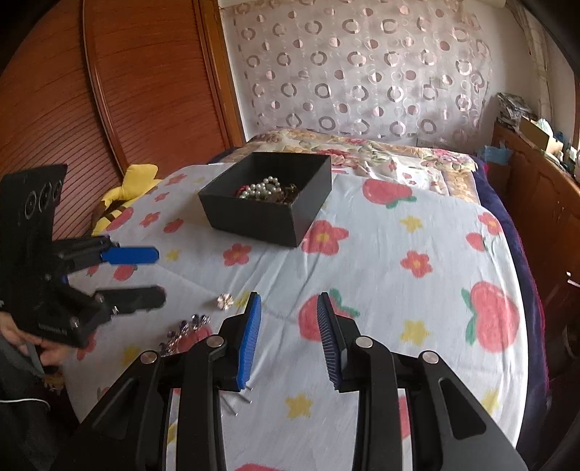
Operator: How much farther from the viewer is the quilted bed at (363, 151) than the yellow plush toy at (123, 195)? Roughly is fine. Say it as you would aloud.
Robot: forty-seven centimetres
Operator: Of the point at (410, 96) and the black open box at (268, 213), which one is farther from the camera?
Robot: the point at (410, 96)
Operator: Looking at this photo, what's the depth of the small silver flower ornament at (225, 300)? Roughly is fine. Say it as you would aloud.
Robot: twenty centimetres
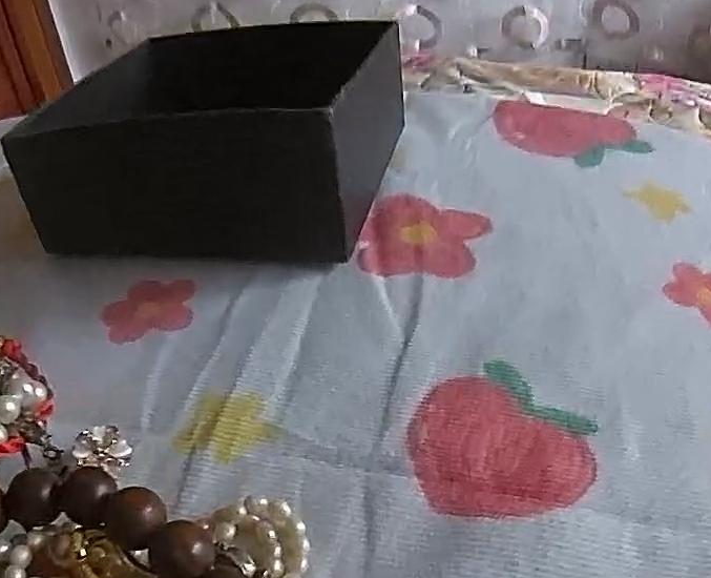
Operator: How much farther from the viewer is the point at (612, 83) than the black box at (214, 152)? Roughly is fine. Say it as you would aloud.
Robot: ninety-eight centimetres
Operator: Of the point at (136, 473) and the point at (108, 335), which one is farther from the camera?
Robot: the point at (108, 335)
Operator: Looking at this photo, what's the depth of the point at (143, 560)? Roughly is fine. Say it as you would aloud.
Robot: twelve centimetres
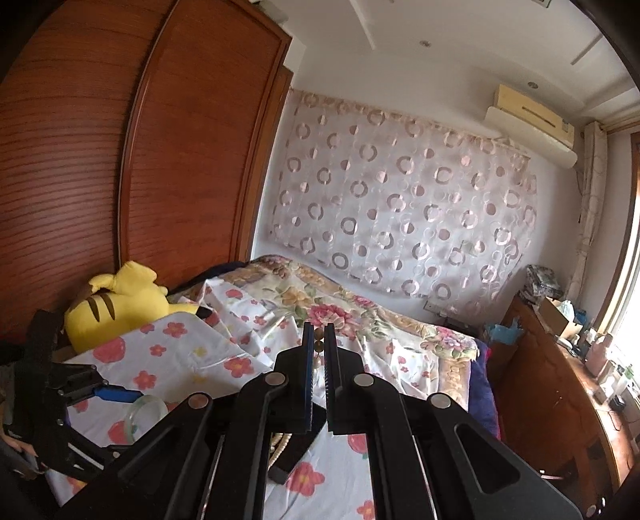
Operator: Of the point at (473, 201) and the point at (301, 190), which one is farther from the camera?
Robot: the point at (301, 190)
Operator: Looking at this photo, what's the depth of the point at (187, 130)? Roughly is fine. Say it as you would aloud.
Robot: seventy-seven centimetres
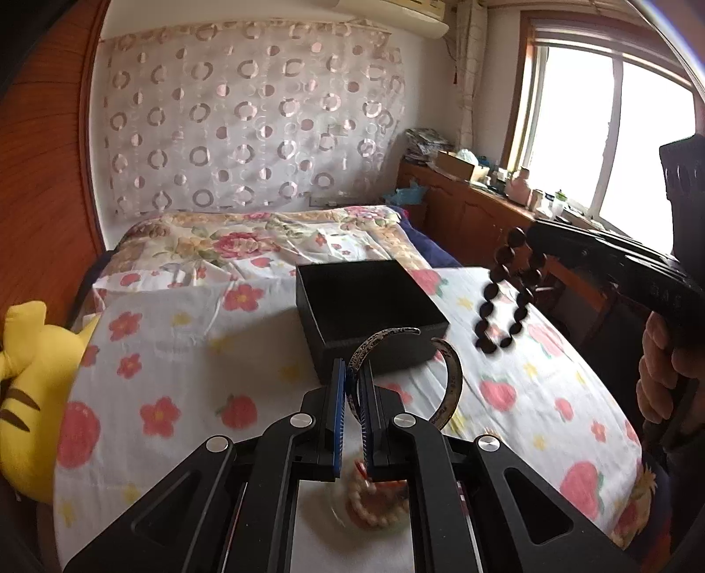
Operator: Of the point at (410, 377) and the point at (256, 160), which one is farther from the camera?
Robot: the point at (256, 160)
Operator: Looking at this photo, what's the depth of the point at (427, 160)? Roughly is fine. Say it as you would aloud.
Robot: one hundred eighty-six centimetres
